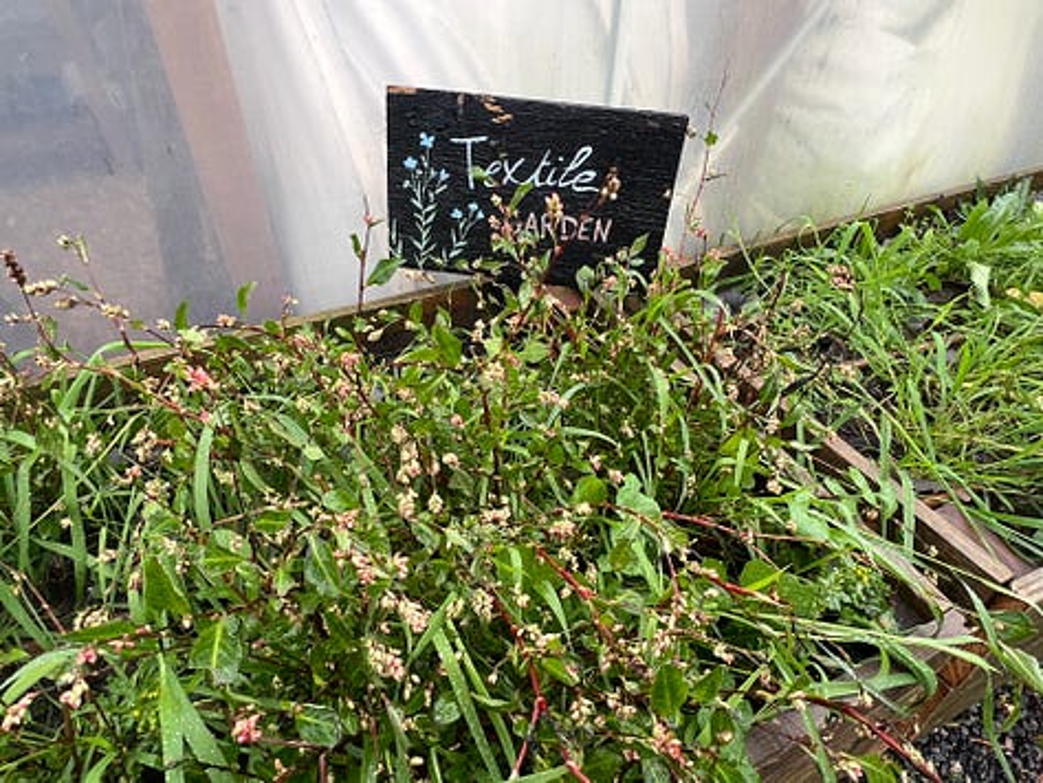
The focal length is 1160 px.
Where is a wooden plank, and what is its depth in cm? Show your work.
Location: (513, 155)
Edges: (388, 174), (674, 179)
Span in pixels = sqrt((674 - 388)^2 + (179 - 174)^2) = 286 px
Physical span ≈ 27.8 cm
Depth = focal length * physical span / span in pixels = 1160 * 27.8 / 286 = 112.8 cm
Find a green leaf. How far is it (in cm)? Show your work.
Location: (203, 478)
Edges: (201, 528), (207, 425)
Span in pixels = sqrt((207 - 201)^2 + (528 - 425)^2) = 103 px
Physical span ≈ 7.8 cm
Depth = focal length * physical span / span in pixels = 1160 * 7.8 / 103 = 87.8 cm
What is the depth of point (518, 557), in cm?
83.1
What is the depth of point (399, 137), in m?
1.103
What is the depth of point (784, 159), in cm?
143.9
